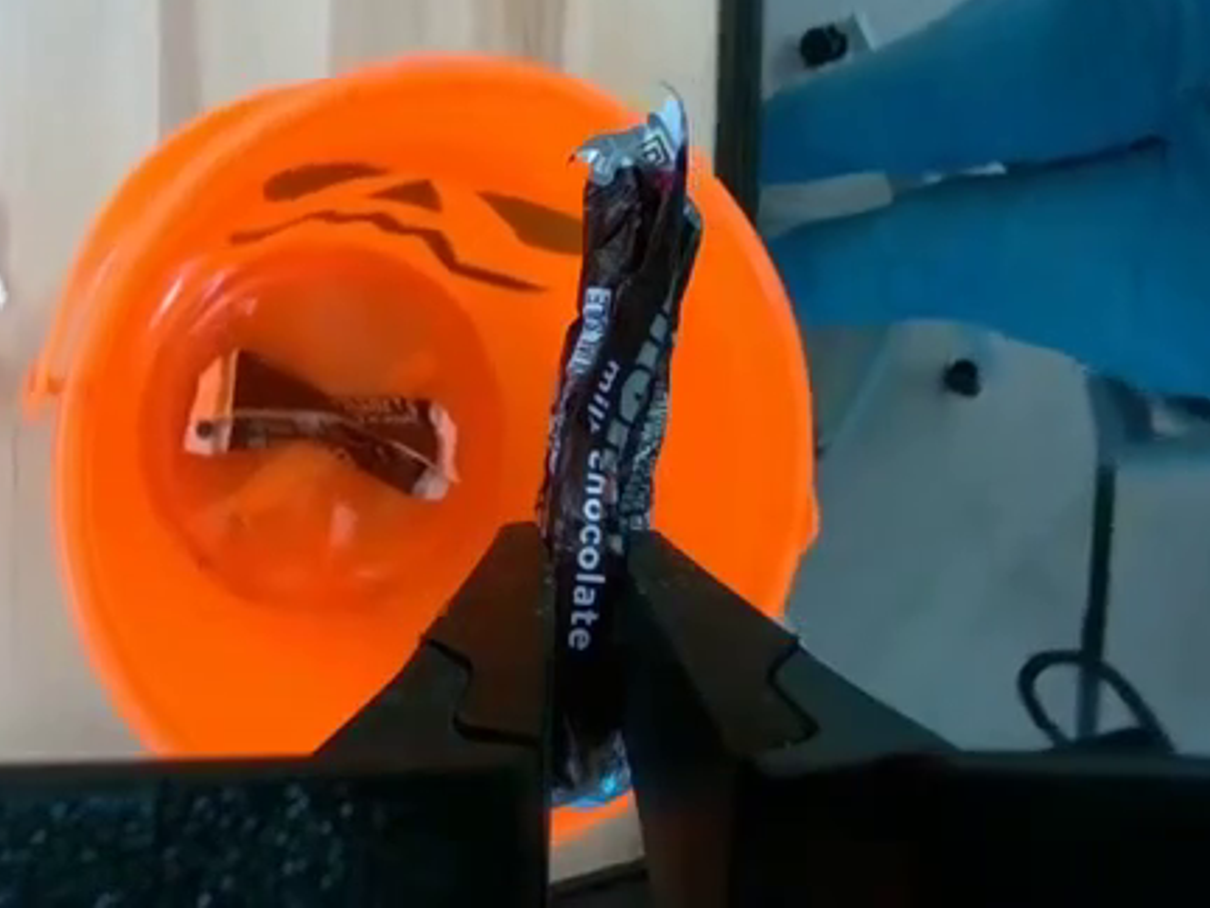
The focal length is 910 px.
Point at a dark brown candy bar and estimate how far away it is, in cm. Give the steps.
Position in the image: (259, 407)
Edge pixels: (196, 397), (454, 449)
Size in the image = sqrt((454 - 196)^2 + (449 - 397)^2) = 263 px
Real size: about 7.2 cm
Distance = focal length * real size / size in the image = 910 * 7.2 / 263 = 24.9 cm
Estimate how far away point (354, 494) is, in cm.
26.6
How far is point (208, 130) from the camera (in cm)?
15.6
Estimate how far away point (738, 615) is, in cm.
8.1
